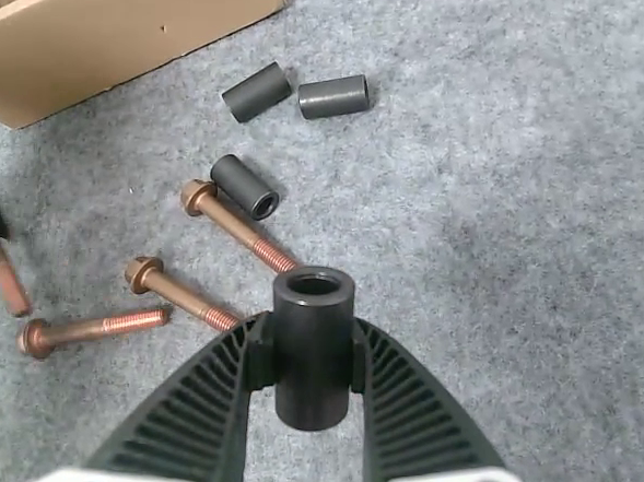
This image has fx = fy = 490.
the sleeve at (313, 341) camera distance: 11 centimetres
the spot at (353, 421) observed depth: 22 centimetres
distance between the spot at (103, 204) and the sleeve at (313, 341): 21 centimetres
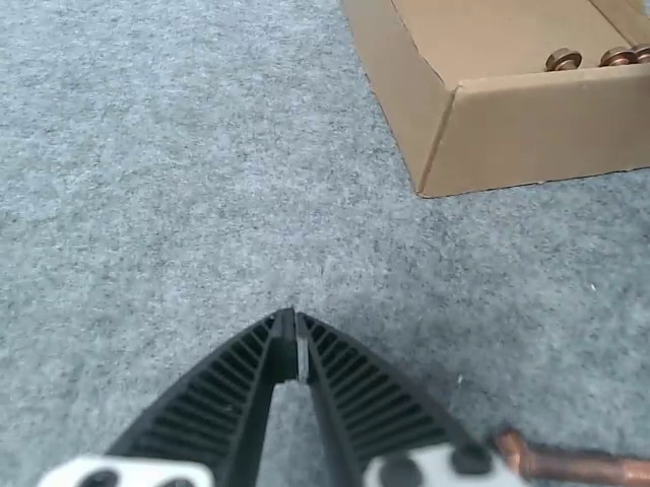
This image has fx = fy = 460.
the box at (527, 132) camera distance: 21 centimetres
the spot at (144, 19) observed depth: 30 centimetres
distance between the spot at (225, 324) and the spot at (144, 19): 23 centimetres
